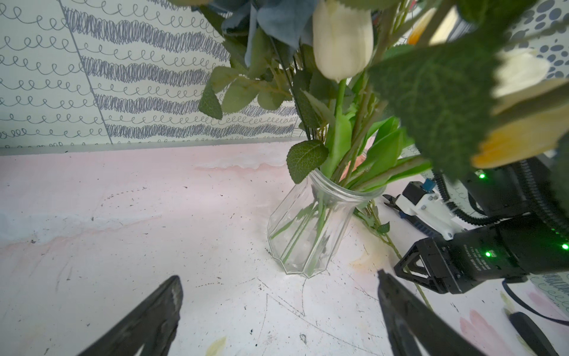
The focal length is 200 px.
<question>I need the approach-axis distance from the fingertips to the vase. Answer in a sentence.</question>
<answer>Looking down the gripper's axis, the fingertips are behind the vase by 5.4 inches.</answer>
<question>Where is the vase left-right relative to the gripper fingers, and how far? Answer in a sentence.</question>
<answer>The off-center distance of the vase from the gripper centerline is 1.4 inches to the right.</answer>
